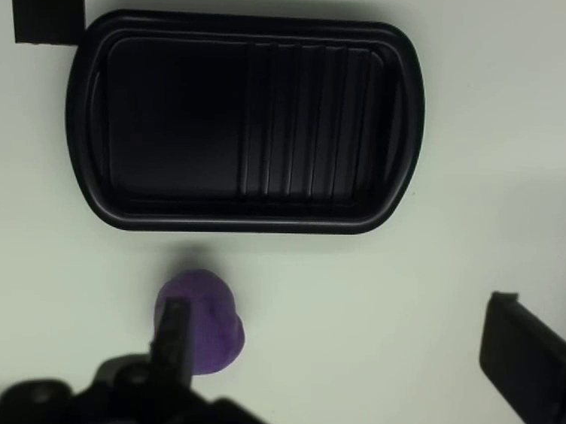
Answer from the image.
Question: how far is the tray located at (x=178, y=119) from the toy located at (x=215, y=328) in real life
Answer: It comes to 157 millimeters.

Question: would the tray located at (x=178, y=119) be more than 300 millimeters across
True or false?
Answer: false

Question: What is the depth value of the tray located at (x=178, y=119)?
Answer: 411 millimeters.

